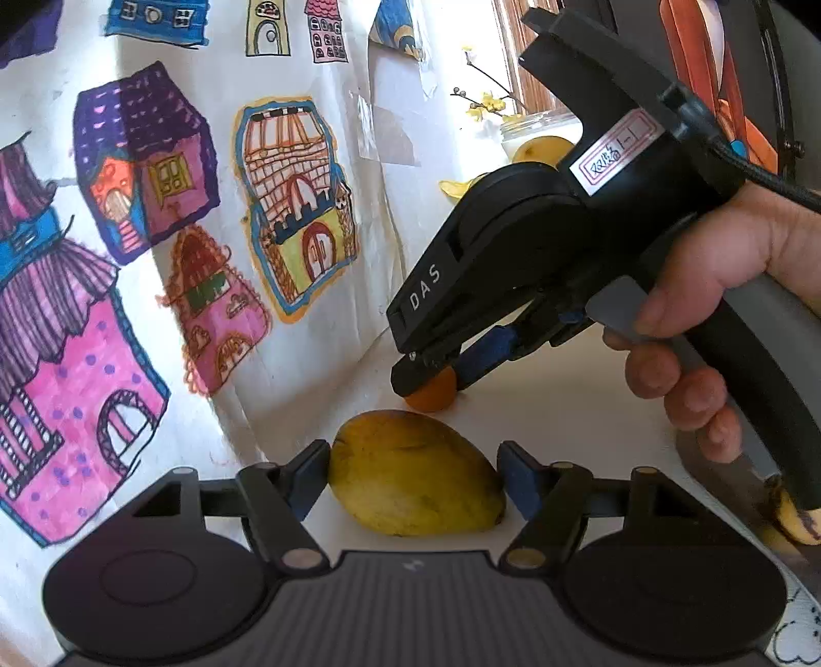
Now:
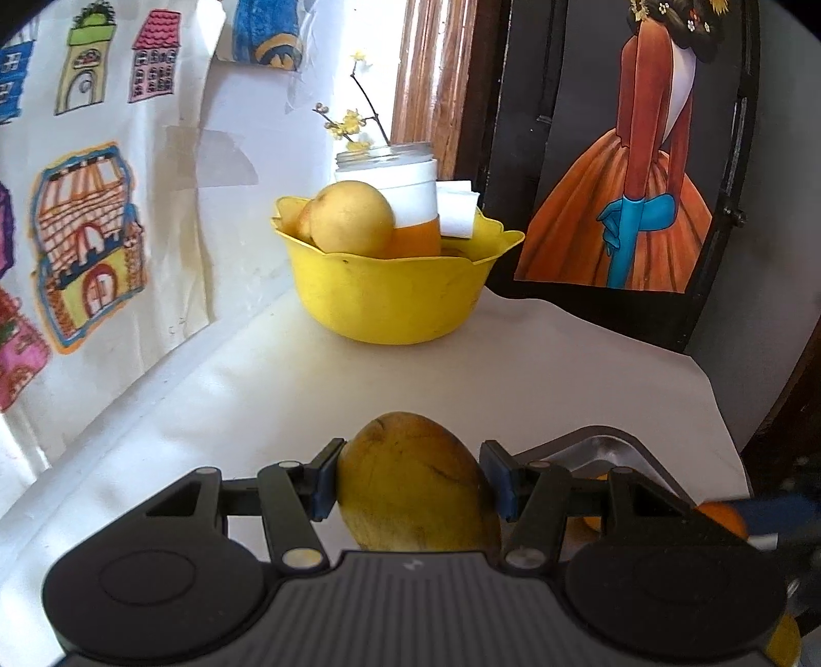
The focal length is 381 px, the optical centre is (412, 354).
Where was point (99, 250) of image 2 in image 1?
[313, 207]
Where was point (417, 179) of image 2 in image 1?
hidden
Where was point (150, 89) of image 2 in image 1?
[329, 53]
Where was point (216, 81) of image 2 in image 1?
[373, 61]
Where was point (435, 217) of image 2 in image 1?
hidden
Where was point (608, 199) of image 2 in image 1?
hidden
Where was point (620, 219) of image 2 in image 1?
hidden
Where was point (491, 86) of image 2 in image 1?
hidden
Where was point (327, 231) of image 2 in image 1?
hidden
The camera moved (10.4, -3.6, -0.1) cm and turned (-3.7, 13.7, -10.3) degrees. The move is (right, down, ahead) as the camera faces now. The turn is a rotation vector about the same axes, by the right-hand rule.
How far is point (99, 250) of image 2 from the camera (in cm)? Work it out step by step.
Same point in image 1: (313, 207)
Lens distortion: too large to triangulate
Estimated depth ≈ 15.5 cm
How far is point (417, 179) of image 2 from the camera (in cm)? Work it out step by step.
Same point in image 1: hidden, so can't triangulate
Estimated depth ≈ 26.0 cm
